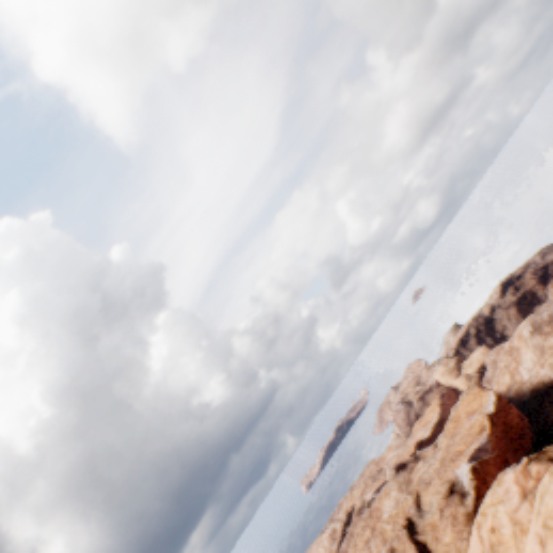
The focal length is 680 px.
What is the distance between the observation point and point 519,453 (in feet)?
252

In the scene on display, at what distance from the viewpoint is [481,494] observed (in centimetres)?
6456

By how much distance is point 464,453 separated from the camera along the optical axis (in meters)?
72.2

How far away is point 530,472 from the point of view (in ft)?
161

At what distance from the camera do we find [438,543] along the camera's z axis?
222 ft

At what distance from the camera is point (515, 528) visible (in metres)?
48.0

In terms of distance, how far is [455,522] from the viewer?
212ft
